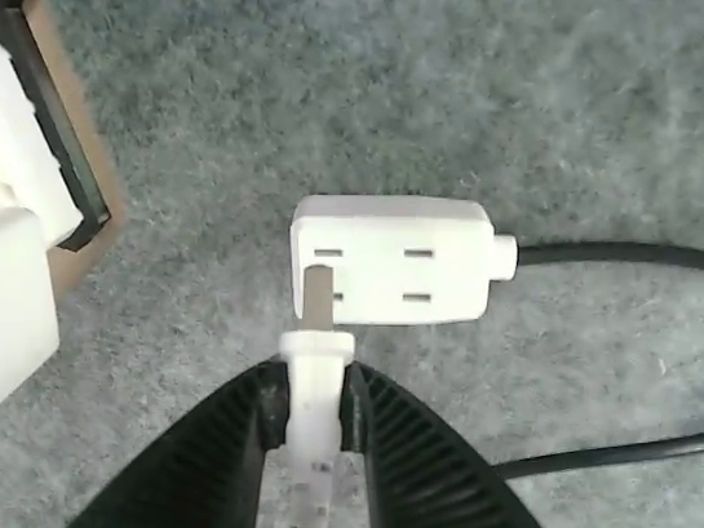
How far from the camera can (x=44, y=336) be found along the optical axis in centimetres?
14.5

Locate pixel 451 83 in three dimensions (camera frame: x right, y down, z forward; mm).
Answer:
(24, -43, 140)

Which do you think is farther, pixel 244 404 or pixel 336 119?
pixel 336 119

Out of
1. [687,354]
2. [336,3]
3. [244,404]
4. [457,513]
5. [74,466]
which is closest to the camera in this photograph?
[457,513]

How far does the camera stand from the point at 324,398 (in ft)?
0.393

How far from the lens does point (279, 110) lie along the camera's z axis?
147 millimetres

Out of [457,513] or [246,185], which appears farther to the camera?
[246,185]

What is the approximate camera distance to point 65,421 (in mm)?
196

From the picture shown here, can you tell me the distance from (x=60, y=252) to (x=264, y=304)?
6.0cm

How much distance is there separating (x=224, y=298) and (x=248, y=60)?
2.66 inches

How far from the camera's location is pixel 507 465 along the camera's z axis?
0.188 meters

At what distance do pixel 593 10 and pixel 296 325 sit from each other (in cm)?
11.2

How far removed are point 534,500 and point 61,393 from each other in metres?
0.161

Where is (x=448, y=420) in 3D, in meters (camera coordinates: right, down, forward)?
(0.031, 0.050, 0.185)

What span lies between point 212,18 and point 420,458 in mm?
110

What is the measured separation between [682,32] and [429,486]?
113mm

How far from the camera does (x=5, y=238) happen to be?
13.0cm

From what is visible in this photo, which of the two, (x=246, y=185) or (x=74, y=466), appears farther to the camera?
(x=74, y=466)

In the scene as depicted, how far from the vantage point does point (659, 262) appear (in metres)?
0.153

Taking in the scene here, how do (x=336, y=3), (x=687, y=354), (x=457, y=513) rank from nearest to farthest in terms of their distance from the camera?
(x=457, y=513)
(x=336, y=3)
(x=687, y=354)

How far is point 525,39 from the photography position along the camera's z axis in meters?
0.135

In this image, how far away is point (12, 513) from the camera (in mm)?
220

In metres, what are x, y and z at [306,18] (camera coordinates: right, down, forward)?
(-0.011, -0.057, 0.137)
